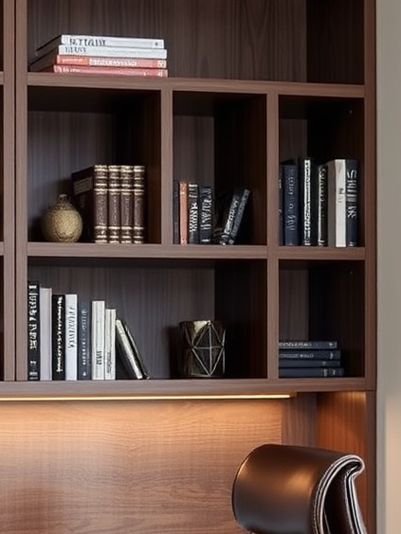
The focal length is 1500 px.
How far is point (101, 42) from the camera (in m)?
3.42
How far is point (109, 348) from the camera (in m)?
3.49
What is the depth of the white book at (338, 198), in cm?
360.5
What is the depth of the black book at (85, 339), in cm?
347.5
